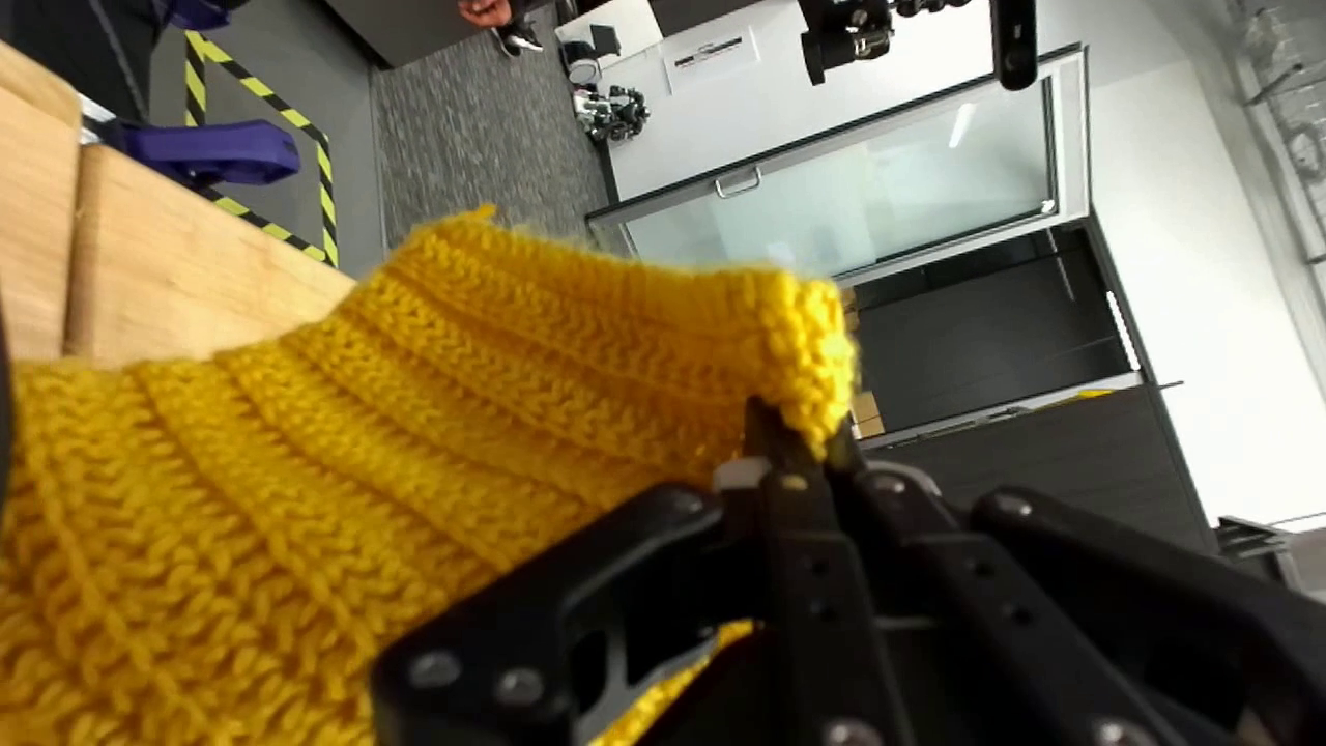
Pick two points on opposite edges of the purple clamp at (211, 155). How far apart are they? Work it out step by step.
True size ≈ 2.7 cm
Edges: (210, 126), (212, 184)
Apparent size = √((212 − 210)² + (184 − 126)²) = 58 px
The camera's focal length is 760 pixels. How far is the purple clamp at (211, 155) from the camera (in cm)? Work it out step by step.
Depth = focal length × true size / apparent size = 760 × 2.7 / 58 = 35.4 cm
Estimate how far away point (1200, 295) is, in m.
4.006
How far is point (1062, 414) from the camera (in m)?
1.724
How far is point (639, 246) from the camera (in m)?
4.688
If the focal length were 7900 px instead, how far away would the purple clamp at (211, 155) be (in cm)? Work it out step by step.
Depth = focal length × true size / apparent size = 7900 × 2.7 / 58 = 367.8 cm
